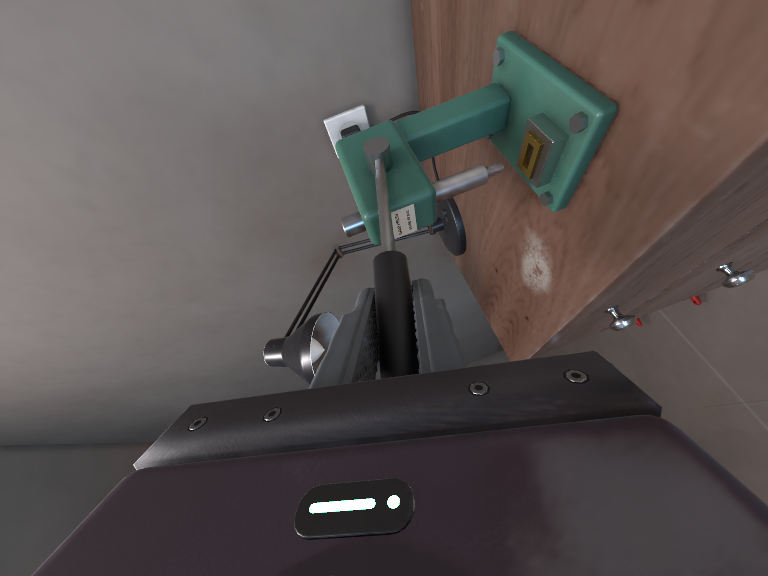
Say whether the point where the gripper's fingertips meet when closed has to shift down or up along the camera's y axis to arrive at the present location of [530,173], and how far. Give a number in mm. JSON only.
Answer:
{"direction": "up", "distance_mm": 111}

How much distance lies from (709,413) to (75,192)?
6.951 ft

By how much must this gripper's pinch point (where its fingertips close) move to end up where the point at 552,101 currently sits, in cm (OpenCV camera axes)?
(12.5, -15.6, 4.0)

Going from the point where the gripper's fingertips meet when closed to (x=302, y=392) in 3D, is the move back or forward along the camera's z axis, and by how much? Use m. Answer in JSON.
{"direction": "back", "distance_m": 0.109}

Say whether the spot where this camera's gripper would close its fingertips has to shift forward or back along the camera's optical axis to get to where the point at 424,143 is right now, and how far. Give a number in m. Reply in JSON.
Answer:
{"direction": "forward", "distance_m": 0.092}

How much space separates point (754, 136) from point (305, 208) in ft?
2.280

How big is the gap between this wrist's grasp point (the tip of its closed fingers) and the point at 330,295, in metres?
0.922

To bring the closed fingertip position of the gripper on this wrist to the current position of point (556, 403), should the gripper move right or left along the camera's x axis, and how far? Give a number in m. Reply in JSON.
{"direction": "right", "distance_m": 0.025}

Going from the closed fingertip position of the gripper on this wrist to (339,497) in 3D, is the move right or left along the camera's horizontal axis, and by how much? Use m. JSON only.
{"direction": "left", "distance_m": 0.016}

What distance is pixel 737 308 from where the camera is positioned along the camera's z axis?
0.932 metres

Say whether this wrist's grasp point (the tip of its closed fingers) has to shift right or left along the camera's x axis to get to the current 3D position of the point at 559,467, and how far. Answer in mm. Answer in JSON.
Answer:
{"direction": "right", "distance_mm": 19}

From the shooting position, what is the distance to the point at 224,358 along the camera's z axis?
1239 mm

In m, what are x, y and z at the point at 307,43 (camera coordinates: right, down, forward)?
(-0.120, -0.384, 0.447)

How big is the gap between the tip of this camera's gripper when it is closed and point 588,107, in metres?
0.189

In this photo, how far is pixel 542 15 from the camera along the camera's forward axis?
22.4 cm

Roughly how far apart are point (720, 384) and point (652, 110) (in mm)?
1508

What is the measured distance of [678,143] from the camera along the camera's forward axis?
168 millimetres

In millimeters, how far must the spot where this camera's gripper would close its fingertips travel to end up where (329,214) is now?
618

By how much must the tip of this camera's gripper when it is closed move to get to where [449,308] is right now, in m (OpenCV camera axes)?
(0.354, 0.105, 1.392)

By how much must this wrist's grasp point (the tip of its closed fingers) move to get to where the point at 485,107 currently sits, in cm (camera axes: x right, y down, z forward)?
(8.7, -17.8, 8.3)
